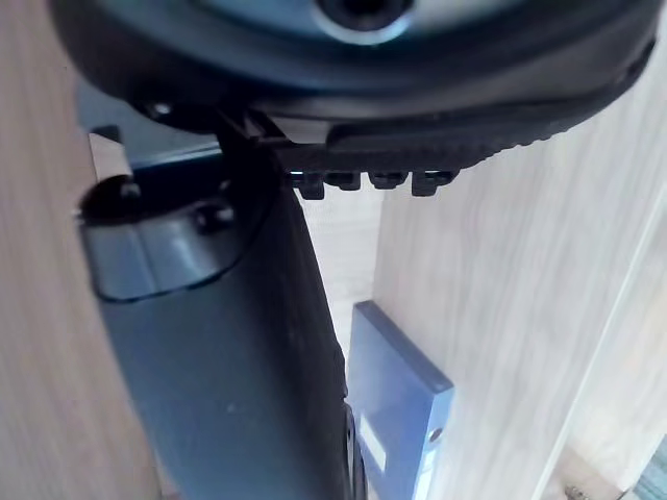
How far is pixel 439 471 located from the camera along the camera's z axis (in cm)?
46.9

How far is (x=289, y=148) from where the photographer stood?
0.07m

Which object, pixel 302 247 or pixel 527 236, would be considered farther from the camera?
pixel 527 236

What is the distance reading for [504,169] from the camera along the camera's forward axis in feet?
1.06

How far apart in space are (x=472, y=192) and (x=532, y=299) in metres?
0.13

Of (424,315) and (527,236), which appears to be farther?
(424,315)

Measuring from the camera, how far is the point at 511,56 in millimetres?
42

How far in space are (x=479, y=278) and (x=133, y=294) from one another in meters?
0.37

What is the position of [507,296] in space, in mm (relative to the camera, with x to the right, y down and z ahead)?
(178, 41, 338)

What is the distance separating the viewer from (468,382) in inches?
15.71

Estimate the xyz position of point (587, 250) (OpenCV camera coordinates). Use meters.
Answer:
(0.210, -0.007, 0.267)

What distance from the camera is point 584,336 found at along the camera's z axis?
10.88 inches

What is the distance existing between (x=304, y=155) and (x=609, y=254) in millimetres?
288

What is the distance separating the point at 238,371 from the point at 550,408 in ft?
1.19

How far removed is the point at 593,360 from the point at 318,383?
1.005 feet

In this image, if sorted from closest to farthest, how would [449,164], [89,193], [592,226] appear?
1. [89,193]
2. [449,164]
3. [592,226]

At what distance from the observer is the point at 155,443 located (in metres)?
0.06

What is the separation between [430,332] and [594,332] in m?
0.21

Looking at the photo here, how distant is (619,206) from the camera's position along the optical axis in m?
0.24

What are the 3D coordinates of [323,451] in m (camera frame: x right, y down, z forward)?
(-0.003, 0.042, 0.069)

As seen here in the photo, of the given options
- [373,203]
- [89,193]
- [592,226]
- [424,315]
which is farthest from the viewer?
[373,203]

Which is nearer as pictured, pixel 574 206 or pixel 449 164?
pixel 449 164

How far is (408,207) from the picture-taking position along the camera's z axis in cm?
46.6
